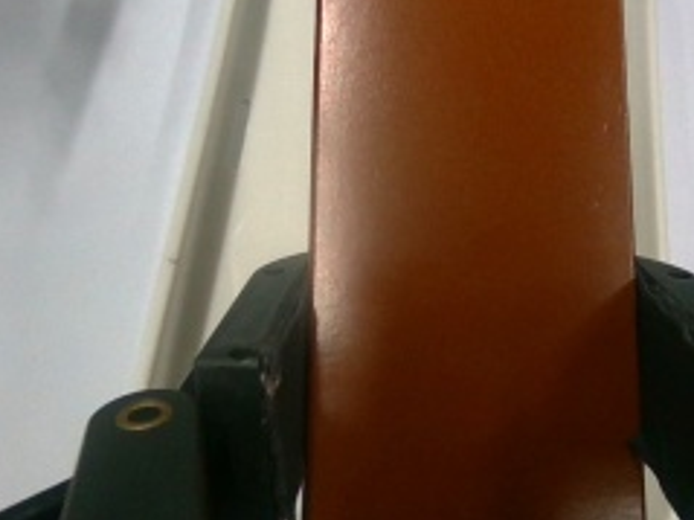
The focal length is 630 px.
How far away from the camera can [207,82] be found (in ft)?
0.818

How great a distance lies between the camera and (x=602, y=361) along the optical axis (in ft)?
0.264

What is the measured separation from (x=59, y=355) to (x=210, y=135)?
0.326 feet

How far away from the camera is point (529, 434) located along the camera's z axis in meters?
0.080

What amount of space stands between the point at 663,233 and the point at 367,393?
23.0 centimetres

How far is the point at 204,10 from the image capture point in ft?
0.982

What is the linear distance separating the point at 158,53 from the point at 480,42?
0.233m

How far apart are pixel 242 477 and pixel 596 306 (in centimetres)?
4.9

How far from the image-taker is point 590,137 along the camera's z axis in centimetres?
8.4

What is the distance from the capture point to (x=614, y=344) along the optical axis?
0.081 meters

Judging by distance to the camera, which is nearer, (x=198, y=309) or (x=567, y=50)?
(x=567, y=50)

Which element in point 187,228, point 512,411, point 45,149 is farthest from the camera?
point 45,149

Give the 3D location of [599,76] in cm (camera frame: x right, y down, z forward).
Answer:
(3.5, -2.6, 8.5)

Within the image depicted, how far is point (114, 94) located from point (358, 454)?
0.785ft

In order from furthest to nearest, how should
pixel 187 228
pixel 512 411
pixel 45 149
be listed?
pixel 45 149
pixel 187 228
pixel 512 411

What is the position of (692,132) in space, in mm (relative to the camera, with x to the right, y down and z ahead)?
(195, -72, 340)

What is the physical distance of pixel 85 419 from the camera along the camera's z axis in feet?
0.777

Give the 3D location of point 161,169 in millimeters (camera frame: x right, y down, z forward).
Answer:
(-76, -37, 272)

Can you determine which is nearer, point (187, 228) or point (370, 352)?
point (370, 352)

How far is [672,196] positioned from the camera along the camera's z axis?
0.324 metres

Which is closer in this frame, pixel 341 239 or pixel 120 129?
pixel 341 239

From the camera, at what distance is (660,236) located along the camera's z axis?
0.265m
